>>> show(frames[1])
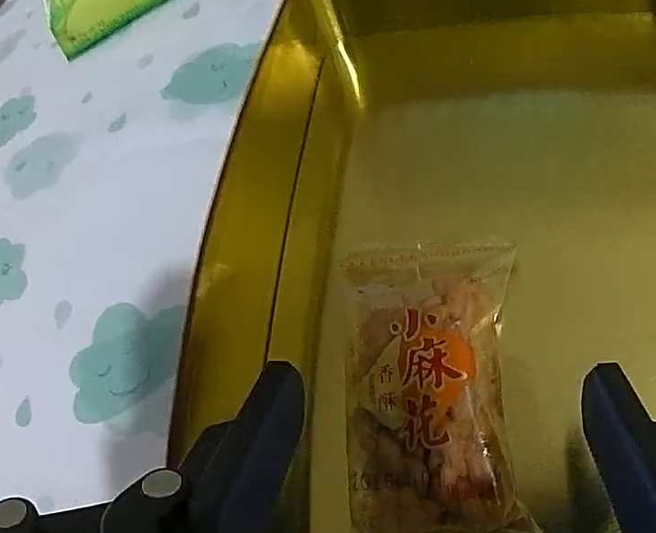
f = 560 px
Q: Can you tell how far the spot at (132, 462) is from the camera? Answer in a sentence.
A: The camera sees the spot at (132, 462) at a depth of 18.9 cm.
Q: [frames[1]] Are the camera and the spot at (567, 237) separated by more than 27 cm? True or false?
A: false
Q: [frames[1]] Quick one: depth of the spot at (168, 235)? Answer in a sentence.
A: The spot at (168, 235) is at a depth of 22.9 cm.
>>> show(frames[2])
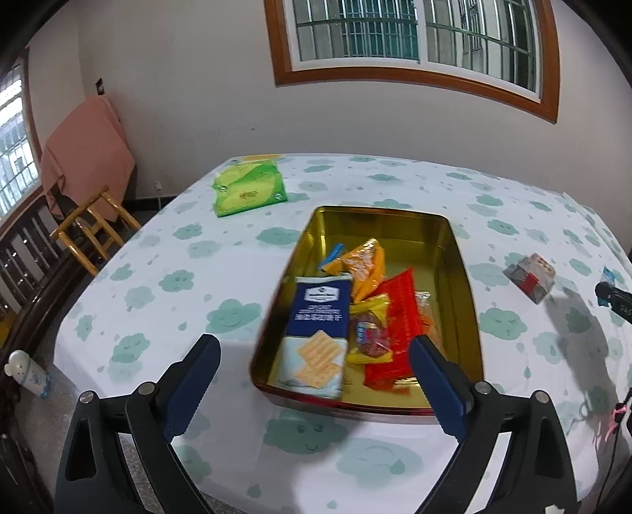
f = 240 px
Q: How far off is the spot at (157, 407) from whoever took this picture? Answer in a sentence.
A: The spot at (157, 407) appears at a camera distance of 5.6 cm.
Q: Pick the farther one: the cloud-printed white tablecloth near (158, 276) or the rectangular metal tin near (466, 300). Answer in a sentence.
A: Of the pair the cloud-printed white tablecloth near (158, 276) and the rectangular metal tin near (466, 300), the one farther out is the cloud-printed white tablecloth.
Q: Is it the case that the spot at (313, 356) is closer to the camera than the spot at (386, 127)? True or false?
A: true
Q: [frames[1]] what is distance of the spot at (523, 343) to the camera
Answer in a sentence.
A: From the look of it, the spot at (523, 343) is 16.2 cm from the camera.
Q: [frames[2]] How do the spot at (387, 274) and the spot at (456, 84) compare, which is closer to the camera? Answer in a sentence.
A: In the depth comparison of the spot at (387, 274) and the spot at (456, 84), the closer one is the spot at (387, 274).
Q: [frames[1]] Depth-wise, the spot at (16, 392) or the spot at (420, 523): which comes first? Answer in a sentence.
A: For the spot at (16, 392) versus the spot at (420, 523), closer to the camera is the spot at (420, 523).
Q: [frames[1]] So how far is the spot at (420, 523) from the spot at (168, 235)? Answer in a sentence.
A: In the real scene, the spot at (420, 523) and the spot at (168, 235) are separated by 15.4 cm, point to point.
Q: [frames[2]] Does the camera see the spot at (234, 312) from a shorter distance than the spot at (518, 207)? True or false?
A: true
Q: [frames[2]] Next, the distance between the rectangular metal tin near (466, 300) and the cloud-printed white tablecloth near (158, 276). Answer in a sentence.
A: The cloud-printed white tablecloth near (158, 276) lies at a distance from the rectangular metal tin near (466, 300) of about 40.2 cm.
